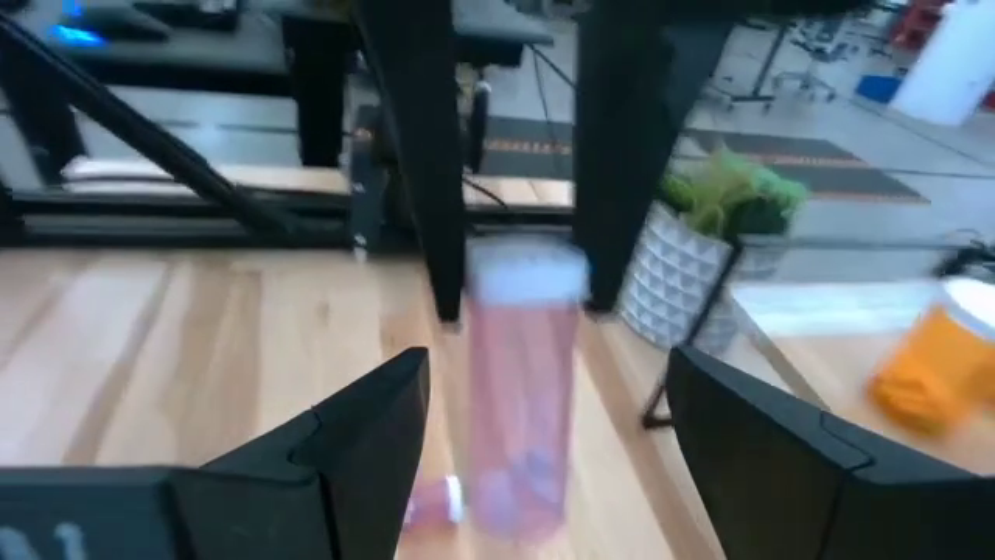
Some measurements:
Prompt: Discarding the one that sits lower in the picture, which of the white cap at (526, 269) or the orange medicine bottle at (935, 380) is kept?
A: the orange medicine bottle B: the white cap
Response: B

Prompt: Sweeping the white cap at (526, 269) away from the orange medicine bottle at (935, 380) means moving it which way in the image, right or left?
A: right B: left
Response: B

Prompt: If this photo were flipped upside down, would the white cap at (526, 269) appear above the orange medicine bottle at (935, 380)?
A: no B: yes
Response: A

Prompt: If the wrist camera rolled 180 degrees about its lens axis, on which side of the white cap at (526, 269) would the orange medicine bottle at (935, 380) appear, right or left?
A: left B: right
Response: A

